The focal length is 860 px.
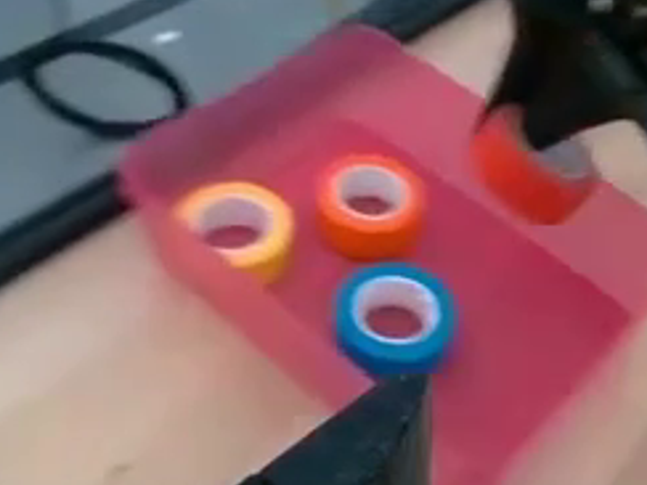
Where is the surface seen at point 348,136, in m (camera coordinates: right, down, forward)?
(0.018, -0.069, 0.569)

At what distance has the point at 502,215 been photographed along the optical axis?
528 mm

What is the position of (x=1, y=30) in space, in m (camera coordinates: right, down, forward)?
(-0.657, -0.444, 1.950)

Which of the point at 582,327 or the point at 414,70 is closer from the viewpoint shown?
the point at 582,327

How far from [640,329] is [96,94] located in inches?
57.26

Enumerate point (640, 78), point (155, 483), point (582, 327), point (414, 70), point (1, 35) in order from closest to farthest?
point (640, 78) → point (155, 483) → point (582, 327) → point (414, 70) → point (1, 35)

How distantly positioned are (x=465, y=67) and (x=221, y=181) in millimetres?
210

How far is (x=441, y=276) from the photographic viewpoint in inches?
19.58

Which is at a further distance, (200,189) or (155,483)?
(200,189)

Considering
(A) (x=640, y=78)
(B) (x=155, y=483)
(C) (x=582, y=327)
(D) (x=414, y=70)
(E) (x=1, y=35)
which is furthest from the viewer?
(E) (x=1, y=35)

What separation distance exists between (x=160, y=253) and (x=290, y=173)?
0.101 meters

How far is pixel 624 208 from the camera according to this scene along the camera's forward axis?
454 millimetres

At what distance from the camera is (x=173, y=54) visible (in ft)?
6.339

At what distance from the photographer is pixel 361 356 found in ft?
1.433

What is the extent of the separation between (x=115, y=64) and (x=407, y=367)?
150.4 centimetres

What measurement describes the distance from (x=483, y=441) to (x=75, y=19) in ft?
5.799

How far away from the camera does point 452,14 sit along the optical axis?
0.662m

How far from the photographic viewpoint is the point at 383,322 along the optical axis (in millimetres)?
463

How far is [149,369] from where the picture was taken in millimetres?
456

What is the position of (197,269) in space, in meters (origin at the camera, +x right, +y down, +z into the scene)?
(-0.061, 0.014, 0.457)

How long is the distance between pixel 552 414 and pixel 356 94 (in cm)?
25.1

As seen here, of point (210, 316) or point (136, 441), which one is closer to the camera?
point (136, 441)

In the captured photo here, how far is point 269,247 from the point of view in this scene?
1.561 ft
